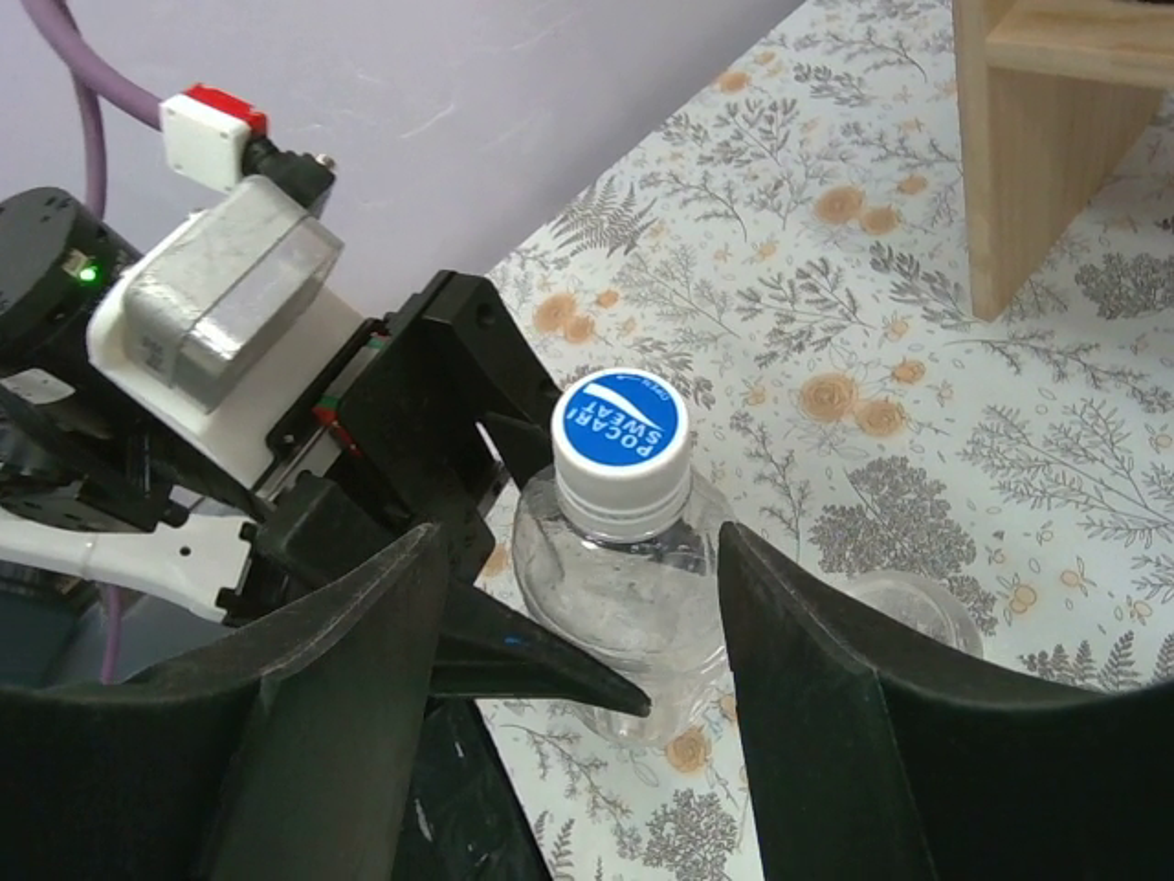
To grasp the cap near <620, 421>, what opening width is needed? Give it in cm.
2.8 cm
